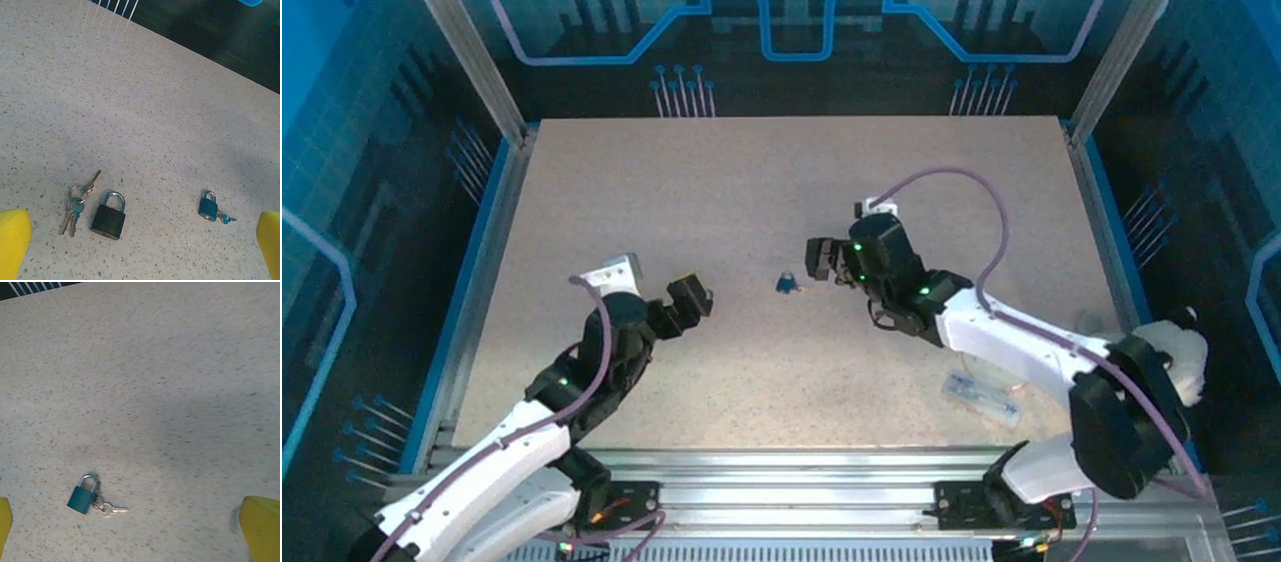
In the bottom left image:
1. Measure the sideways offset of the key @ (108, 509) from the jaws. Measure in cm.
1.6 centimetres to the left
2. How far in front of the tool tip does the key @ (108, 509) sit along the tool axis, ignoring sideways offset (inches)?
4.4 inches
